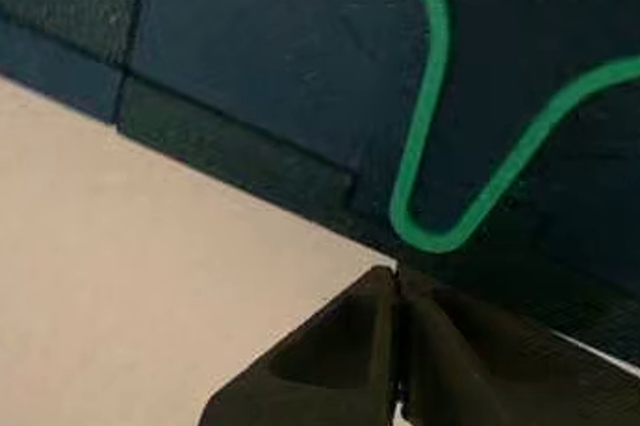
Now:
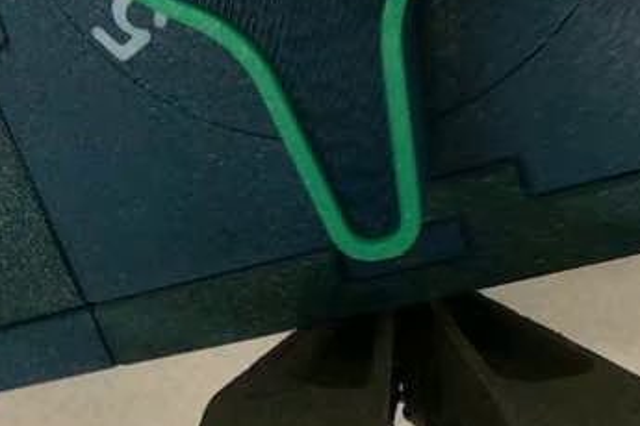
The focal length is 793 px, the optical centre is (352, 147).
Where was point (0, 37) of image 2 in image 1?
moved
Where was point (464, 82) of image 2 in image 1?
moved
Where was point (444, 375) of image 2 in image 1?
on the gripper
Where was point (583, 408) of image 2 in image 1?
on the gripper
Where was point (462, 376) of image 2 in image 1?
on the gripper
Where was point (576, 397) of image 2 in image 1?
on the gripper
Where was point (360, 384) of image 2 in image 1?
on the gripper
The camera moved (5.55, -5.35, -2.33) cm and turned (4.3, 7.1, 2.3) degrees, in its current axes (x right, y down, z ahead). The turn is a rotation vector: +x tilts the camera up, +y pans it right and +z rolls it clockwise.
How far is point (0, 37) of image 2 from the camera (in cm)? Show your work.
Match in image 1: it moved, so can't triangulate
Estimated depth ≈ 9.8 cm
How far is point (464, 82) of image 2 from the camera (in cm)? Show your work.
Match in image 1: it moved, so can't triangulate
Estimated depth ≈ 9.4 cm
